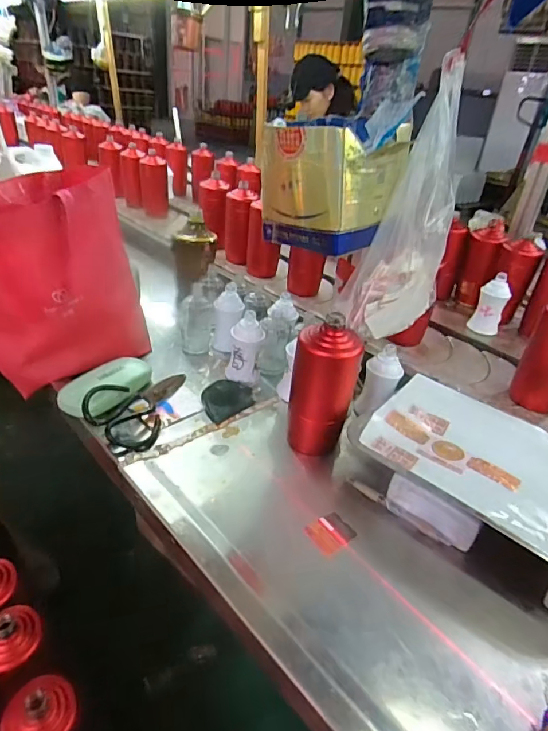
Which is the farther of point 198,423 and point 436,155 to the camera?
point 198,423

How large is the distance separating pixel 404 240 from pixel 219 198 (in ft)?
2.329

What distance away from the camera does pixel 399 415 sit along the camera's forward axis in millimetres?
628

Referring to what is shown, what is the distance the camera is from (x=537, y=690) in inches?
15.29

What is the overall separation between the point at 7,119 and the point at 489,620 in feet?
8.249

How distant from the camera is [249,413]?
2.246 feet

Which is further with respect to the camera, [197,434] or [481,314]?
[481,314]

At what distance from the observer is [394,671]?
39.0cm

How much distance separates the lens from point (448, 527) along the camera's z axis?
50.7 cm

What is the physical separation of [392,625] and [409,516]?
0.457ft

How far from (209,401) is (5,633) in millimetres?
387

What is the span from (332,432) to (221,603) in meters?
0.262

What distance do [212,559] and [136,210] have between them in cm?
125.0

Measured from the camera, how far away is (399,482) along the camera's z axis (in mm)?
537

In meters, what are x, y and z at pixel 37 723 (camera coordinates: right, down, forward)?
(-0.268, 0.406, 0.507)

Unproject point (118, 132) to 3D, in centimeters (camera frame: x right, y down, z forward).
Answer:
(-62.8, -94.2, 181.1)

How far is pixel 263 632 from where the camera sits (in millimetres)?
397

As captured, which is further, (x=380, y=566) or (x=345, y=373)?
(x=345, y=373)

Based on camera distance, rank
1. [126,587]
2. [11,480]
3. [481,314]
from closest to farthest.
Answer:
1. [481,314]
2. [126,587]
3. [11,480]

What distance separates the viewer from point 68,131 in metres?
1.616

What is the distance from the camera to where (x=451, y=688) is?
38.6 cm

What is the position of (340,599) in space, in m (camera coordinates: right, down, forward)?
(0.065, 0.230, 0.439)

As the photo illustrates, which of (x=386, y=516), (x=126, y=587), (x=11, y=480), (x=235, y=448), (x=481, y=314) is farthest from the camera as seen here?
(x=11, y=480)
